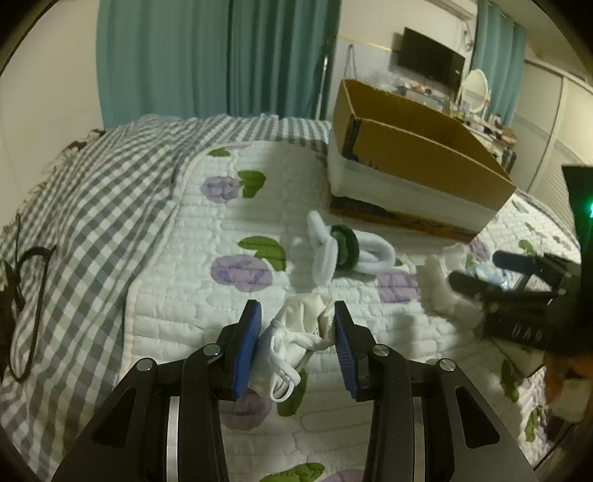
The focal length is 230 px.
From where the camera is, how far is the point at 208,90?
1217 millimetres

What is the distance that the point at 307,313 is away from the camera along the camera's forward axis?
4.22 inches

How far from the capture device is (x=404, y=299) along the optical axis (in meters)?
0.187

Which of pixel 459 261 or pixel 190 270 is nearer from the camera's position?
pixel 190 270

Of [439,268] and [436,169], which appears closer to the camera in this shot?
[436,169]

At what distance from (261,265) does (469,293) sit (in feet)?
0.547

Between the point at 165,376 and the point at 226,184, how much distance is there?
21.2cm

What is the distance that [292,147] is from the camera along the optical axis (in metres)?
0.289

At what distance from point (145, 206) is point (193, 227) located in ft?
0.193

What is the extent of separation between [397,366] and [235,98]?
2.191 meters

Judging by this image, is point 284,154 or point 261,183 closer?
point 261,183

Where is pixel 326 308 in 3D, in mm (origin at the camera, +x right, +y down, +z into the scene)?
(16, 29, 111)

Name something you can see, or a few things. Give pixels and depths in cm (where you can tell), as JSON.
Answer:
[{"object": "crumpled white face mask", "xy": [302, 337], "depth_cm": 9.9}, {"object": "grey checked blanket", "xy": [93, 193]}, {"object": "green band", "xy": [345, 248]}, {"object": "open cardboard box", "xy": [419, 148], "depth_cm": 16.1}, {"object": "white floral quilt", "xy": [193, 289], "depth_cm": 15.7}, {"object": "black cord", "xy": [40, 301]}]

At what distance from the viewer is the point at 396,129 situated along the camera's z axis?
0.153 meters

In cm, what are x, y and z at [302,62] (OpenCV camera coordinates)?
(7.3, -163.9, 151.6)

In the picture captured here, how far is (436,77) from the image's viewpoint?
54.11 inches

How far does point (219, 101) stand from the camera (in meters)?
1.492

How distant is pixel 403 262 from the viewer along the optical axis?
217 mm
